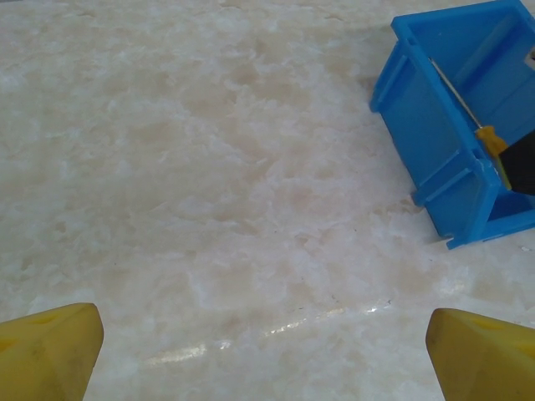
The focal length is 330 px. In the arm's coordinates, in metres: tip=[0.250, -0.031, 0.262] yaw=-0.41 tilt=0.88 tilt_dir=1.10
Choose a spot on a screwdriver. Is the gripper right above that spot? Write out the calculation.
Screwdriver: at (492, 144)
Where the gripper would land: (246, 341)
Offset right in the image ≈ 0.242 m
Offset up in the image ≈ 0.181 m
Image right, in the arm's axes = (cos(yaw), sin(yaw)) = (cos(-0.41), sin(-0.41)) = (0.917, -0.399)
Image up, in the arm's axes = (-sin(yaw), cos(yaw)) = (0.399, 0.917)
Move = offset right * image right + offset up * image up = 0.242 * (0.917, -0.399) + 0.181 * (0.399, 0.917) = (0.294, 0.069) m
New position = tip + move = (0.250, -0.031) + (0.294, 0.069) = (0.544, 0.038) m
Distance to move = sqrt(0.294^2 + 0.069^2) = 0.302 m
Lined up (within 0.02 m)? 0.302 >= 0.02, so no
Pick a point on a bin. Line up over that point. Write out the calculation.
Bin: at (426, 109)
Where the gripper would land: (246, 341)
Offset right in the image ≈ 0.176 m
Offset up in the image ≈ 0.217 m
Image right, in the arm's axes = (cos(yaw), sin(yaw)) = (cos(-0.41), sin(-0.41)) = (0.917, -0.399)
Image up, in the arm's axes = (-sin(yaw), cos(yaw)) = (0.399, 0.917)
Move = offset right * image right + offset up * image up = 0.176 * (0.917, -0.399) + 0.217 * (0.399, 0.917) = (0.248, 0.129) m
New position = tip + move = (0.250, -0.031) + (0.248, 0.129) = (0.498, 0.098) m
Distance to move = sqrt(0.248^2 + 0.129^2) = 0.280 m
Lined up to begin with (within 0.02 m)? 0.280 >= 0.02, so no
